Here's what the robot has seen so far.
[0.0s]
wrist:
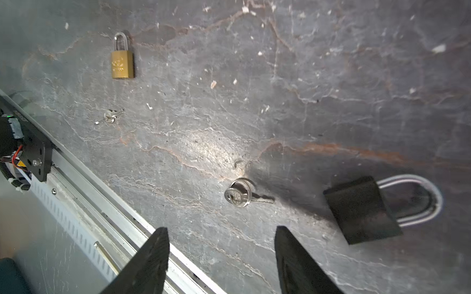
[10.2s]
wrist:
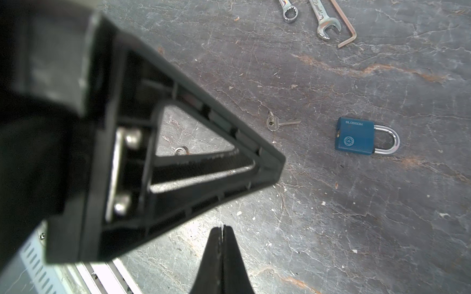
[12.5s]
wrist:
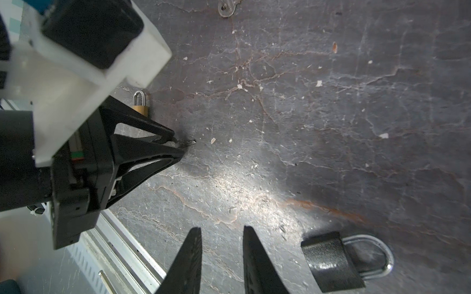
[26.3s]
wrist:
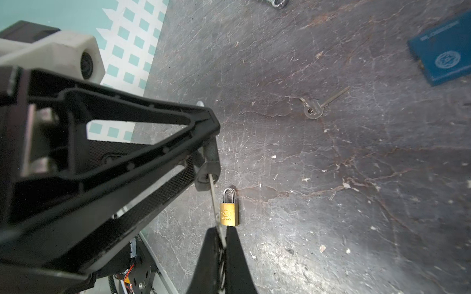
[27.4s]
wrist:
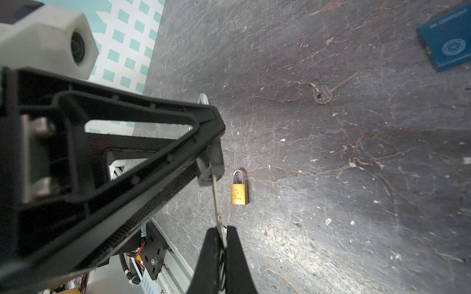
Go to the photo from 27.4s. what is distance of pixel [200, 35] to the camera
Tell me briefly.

The camera's distance to pixel [200, 35] comes out to 373mm.

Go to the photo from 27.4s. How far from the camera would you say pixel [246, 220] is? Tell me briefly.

The depth of pixel [246, 220] is 241mm.

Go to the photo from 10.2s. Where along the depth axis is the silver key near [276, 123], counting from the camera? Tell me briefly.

The silver key near [276, 123] sits 247mm from the camera.

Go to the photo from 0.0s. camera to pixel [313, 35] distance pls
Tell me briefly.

The depth of pixel [313, 35] is 115mm.

